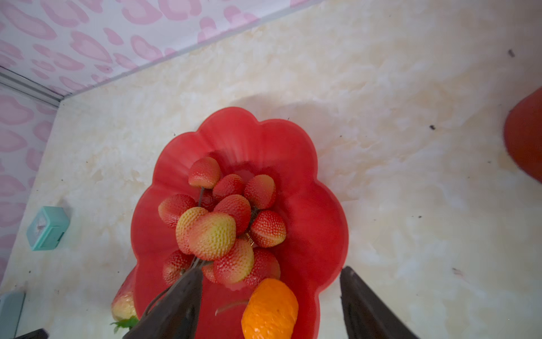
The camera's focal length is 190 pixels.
**Question:** Say right or left: where is the strawberry seen at (234, 205) relative to the gripper jaws in the photo?
**Answer:** left

**Question:** which way does the fruit bowl seen at (270, 147) move in the image to get to the strawberry seen at (234, 205), up or down?
**Answer:** down

